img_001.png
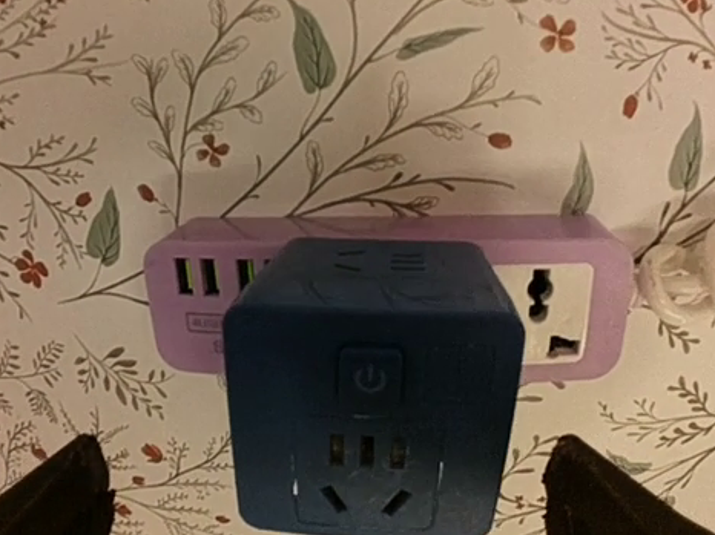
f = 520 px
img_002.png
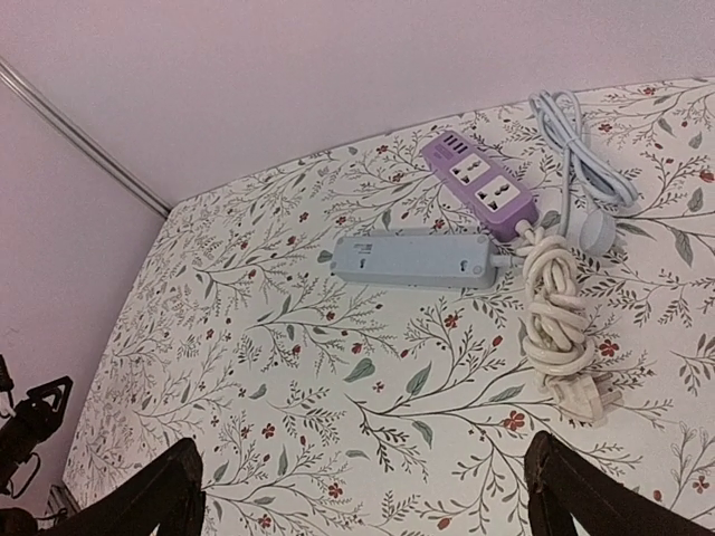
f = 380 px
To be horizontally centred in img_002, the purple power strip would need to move left.
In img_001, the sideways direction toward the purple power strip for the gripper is left.
